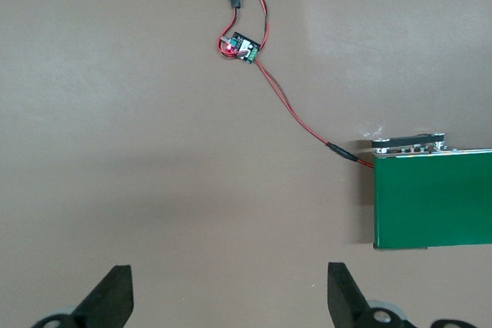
the small circuit board near (242, 43) forward separation from the jaw tips along the tool axis: 400mm
